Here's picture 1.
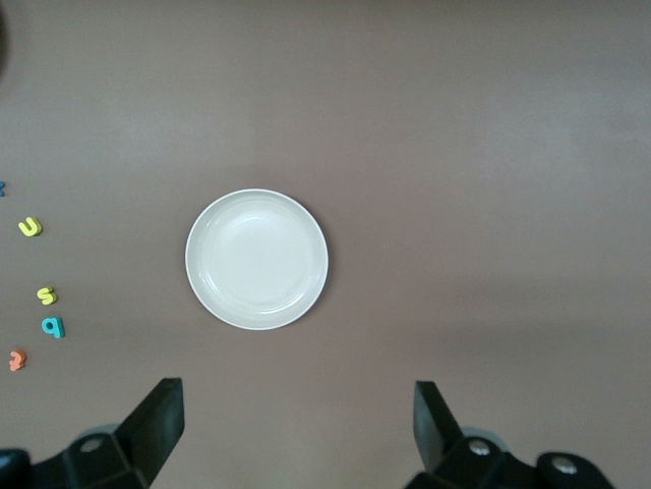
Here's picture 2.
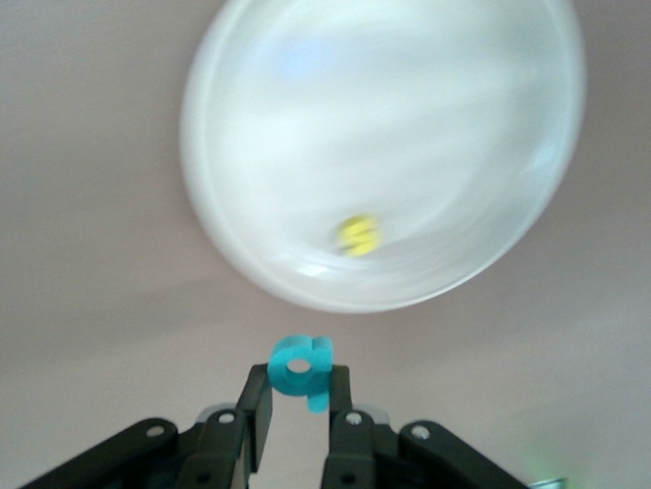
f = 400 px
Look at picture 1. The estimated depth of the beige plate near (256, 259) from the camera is 56.7 centimetres.
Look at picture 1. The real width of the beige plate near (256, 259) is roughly 20.2 centimetres.
